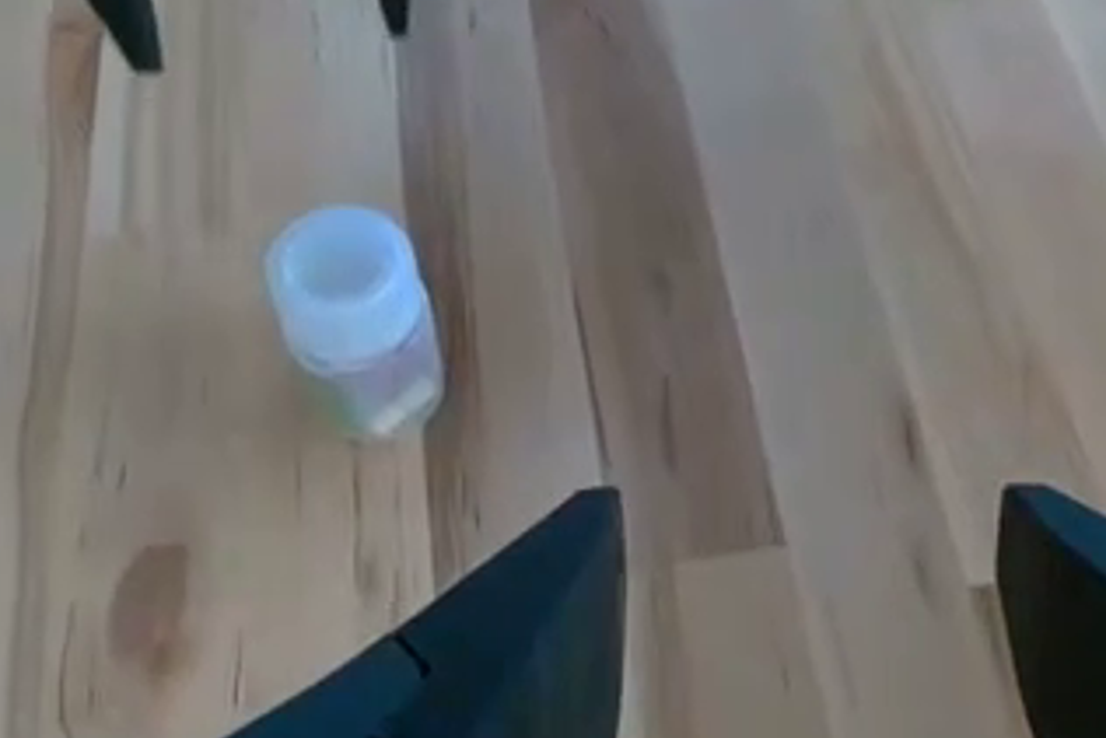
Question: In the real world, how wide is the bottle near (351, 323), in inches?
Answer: It's about 1.3 inches across.

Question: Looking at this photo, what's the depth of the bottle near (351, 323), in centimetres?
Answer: I'd say 24.8 centimetres.

